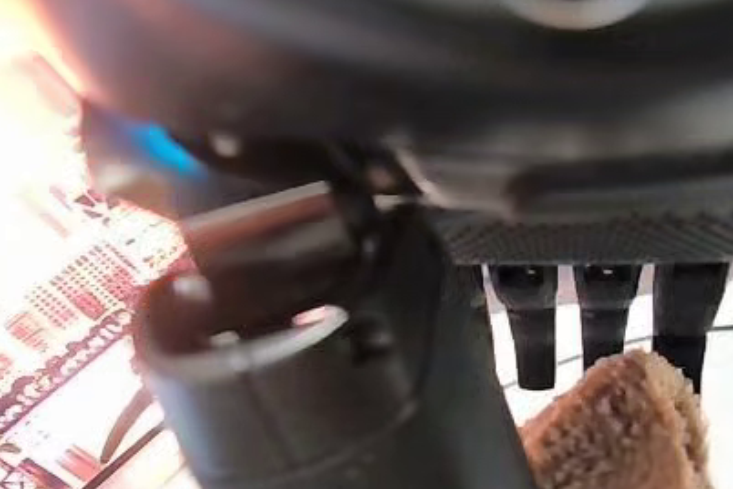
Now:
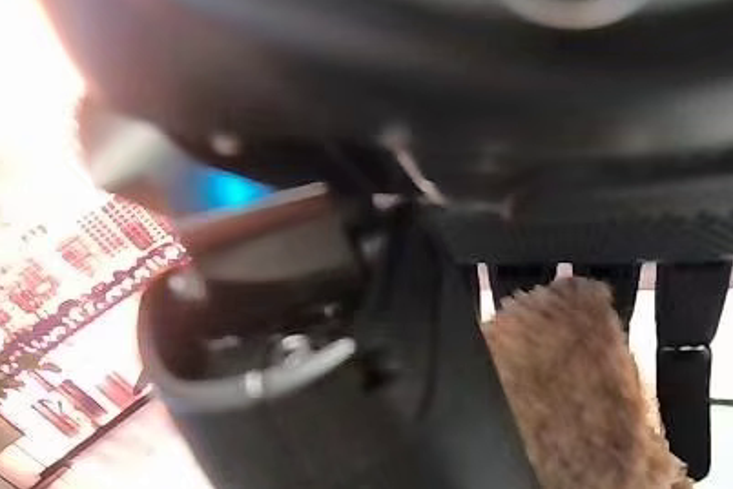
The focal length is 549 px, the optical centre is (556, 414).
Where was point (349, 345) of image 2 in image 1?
moved
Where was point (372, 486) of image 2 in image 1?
on the gripper
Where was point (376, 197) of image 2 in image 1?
on the gripper
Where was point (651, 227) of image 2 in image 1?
on the gripper
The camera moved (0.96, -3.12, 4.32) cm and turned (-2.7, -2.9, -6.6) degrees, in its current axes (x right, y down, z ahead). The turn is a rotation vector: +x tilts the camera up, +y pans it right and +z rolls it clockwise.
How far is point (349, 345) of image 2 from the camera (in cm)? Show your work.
Same point in image 1: it moved, so can't triangulate
Depth by eye ≈ 5.5 cm
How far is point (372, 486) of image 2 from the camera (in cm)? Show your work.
Same point in image 1: it moves with the camera, so can't triangulate
Depth by eye ≈ 6.2 cm
